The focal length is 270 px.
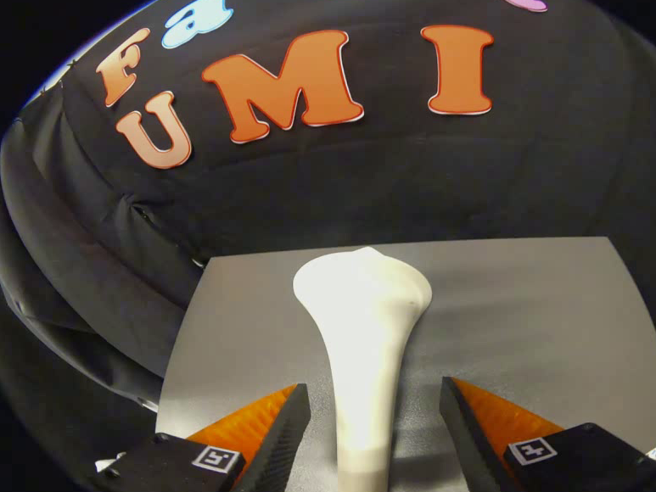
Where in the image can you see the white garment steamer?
(363, 360)

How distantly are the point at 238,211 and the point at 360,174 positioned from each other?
0.477 m

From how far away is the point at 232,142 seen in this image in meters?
0.745

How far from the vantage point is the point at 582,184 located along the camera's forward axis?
58.1 centimetres

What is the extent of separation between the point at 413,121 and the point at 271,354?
693mm

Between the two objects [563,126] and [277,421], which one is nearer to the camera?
[277,421]

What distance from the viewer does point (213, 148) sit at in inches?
30.08

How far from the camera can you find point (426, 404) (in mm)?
161

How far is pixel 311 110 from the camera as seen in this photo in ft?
2.123

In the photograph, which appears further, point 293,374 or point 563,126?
point 563,126

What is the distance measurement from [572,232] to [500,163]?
1.566 feet

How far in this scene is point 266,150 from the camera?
76.2 cm

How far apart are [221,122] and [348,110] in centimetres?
37.3

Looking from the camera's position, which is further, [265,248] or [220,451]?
[265,248]

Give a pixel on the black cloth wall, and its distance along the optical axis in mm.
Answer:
(366, 190), 823 mm

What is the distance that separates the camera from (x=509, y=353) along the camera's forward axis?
167mm

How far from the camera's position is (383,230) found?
927mm

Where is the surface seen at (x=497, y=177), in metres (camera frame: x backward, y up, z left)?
(-0.694, 0.256, -0.502)

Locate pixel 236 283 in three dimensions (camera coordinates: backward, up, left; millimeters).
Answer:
(-312, -49, 111)
